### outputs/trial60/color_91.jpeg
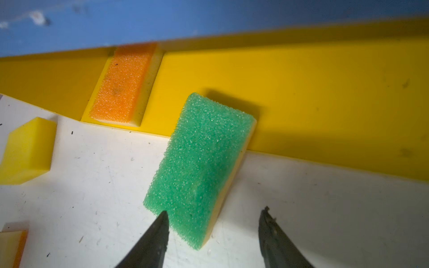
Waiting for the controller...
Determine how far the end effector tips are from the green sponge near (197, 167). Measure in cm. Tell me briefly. 5.0 cm away.
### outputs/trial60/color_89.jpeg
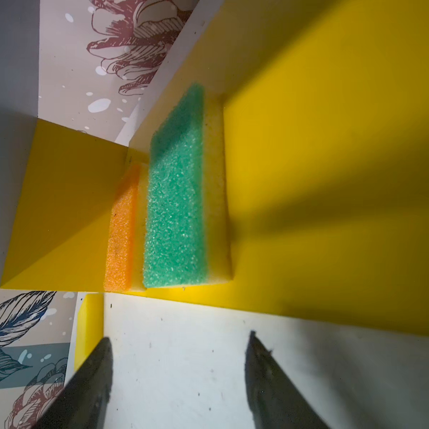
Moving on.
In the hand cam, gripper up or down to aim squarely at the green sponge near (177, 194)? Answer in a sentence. That's a move up.
